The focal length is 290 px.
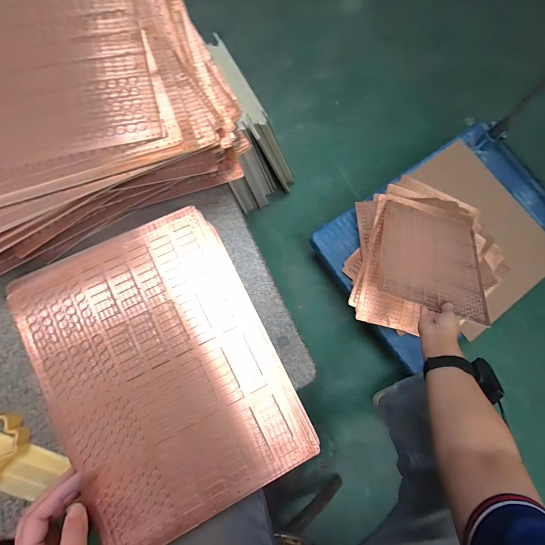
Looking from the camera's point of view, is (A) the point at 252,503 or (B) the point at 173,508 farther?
(A) the point at 252,503

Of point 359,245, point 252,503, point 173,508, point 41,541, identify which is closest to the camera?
point 41,541

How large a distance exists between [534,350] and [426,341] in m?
0.76

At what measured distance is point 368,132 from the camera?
1.06 m

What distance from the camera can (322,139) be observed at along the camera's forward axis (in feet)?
3.48

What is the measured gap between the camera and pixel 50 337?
0.36 meters

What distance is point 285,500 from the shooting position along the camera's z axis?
0.75 meters

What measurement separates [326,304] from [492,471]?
653mm

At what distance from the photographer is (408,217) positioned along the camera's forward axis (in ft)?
2.41

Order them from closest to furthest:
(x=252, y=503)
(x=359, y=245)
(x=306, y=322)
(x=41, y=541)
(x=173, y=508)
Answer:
(x=41, y=541) → (x=173, y=508) → (x=252, y=503) → (x=359, y=245) → (x=306, y=322)

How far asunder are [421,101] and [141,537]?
1.38 m

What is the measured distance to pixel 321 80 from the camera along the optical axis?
3.505 ft

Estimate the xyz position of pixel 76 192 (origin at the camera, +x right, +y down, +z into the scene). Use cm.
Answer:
(-21.0, -8.5, 34.1)

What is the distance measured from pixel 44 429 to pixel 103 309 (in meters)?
0.17

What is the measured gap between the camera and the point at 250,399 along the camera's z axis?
1.144 feet

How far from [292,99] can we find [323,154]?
0.21 m

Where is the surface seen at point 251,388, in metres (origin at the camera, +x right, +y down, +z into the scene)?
(-0.025, 0.142, 0.352)

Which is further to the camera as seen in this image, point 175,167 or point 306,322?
point 306,322

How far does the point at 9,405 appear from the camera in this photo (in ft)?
1.24

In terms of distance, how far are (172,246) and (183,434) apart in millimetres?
228

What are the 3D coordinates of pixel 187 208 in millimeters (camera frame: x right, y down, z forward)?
(-111, -83, 408)

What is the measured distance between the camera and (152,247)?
0.39m

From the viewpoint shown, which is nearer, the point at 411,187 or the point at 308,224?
the point at 411,187
